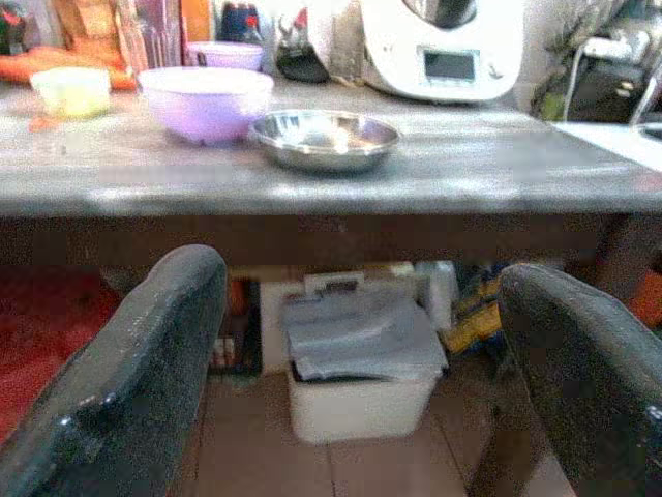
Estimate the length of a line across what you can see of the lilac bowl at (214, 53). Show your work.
True size ≈ 12.7 cm
Opposite edges: (188, 52), (261, 57)
Size in the image = √((261 - 188)² + (57 - 52)²) = 73 px
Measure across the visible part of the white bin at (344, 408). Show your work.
True size ≈ 29.7 cm
Opposite edges: (291, 406), (422, 413)
Size in the image = √((422 - 291)² + (413 - 406)²) = 131 px
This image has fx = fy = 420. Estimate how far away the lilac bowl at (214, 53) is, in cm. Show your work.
Depth = focal length × true size / size in the image = 420 × 12.7 / 73 = 73.1 cm
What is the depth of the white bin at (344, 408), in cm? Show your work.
Depth = focal length × true size / size in the image = 420 × 29.7 / 131 = 95.2 cm
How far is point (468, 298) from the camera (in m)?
0.998
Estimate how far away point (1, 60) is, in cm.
63.9
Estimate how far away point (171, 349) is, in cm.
6.9
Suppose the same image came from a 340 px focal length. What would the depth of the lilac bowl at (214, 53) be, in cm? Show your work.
Depth = focal length × true size / size in the image = 340 × 12.7 / 73 = 59.2 cm
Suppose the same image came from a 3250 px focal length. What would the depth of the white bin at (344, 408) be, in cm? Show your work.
Depth = focal length × true size / size in the image = 3250 × 29.7 / 131 = 736.8 cm
